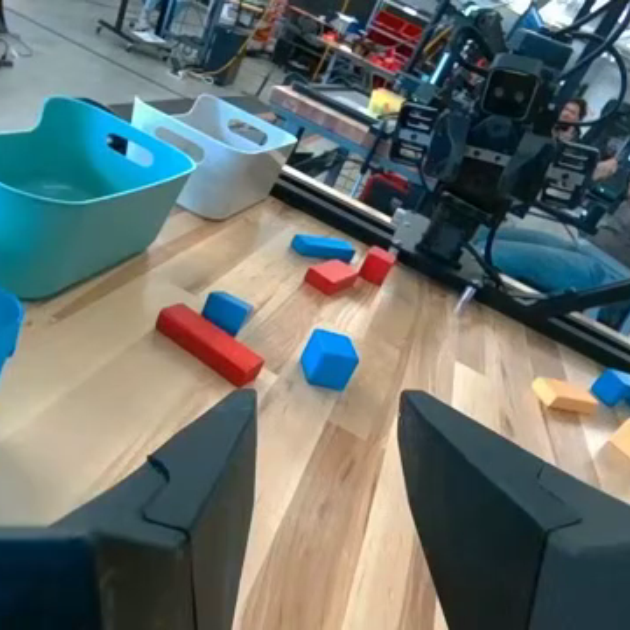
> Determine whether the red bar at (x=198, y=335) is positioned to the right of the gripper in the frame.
no
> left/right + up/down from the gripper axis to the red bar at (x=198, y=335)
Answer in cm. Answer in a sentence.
Shift 6.9 cm to the left and 8.2 cm down.
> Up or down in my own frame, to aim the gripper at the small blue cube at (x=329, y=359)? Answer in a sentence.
The gripper should go down.
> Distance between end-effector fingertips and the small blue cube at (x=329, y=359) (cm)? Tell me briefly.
29.0 cm away.
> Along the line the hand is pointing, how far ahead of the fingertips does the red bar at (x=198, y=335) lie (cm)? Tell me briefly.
25.4 cm along the approach axis.
